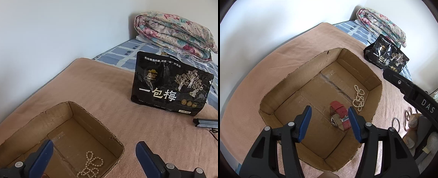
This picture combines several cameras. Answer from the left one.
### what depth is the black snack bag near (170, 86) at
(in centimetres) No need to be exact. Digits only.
28

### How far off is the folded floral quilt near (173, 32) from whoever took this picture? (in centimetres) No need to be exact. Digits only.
76

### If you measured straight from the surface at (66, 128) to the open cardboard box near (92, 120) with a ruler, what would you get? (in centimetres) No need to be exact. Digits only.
8

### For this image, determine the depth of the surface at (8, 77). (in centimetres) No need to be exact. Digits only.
26

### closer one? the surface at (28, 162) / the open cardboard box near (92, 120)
surface at (28, 162)

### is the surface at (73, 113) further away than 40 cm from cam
No

